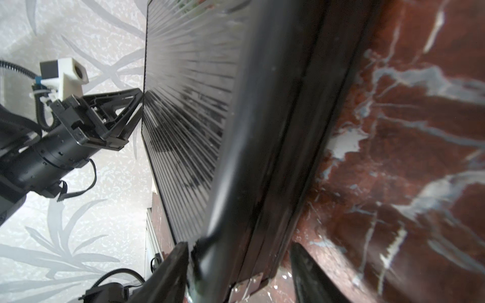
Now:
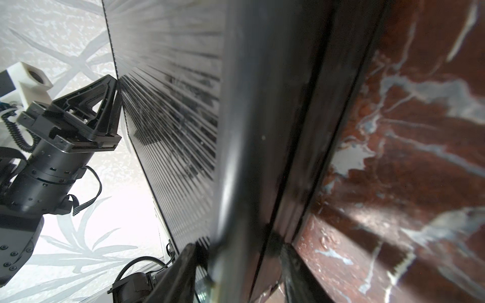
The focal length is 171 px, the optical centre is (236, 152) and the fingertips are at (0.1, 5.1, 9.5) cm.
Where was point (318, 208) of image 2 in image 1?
[315, 196]
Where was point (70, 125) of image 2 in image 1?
[89, 120]
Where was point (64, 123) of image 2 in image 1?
[86, 118]
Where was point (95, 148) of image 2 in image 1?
[103, 145]
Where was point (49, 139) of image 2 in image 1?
[70, 128]
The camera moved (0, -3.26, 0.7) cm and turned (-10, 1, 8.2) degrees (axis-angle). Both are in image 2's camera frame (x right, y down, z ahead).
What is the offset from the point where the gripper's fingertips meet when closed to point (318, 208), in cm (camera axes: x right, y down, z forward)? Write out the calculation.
Match in image 1: (315, 196)
Lens distortion: small
Without the rotation = (315, 196) rotated by (10, -1, -8.2) degrees = (313, 154)
Shift in y = 154 - 208 = -54 px
Pixels from centre = 154 - 152 = 2 px
Depth = (focal length × move down - pixels from centre × move ahead) / shift = (171 × (-3.26) - 2 × 0.7) / (-54) = (-557.46 - 1.4) / (-54) = -558.86 / (-54) = 10.3 cm
Right of the camera ≈ 4.9 cm
Down from the camera ≈ 3.2 cm
Offset = (right, down, depth) - fingertips = (4.9, 3.2, 10.3) - (0.1, 5.1, 9.5) = (4.8, -1.9, 0.8) cm
If I closed now, would that point be between the fingertips? no
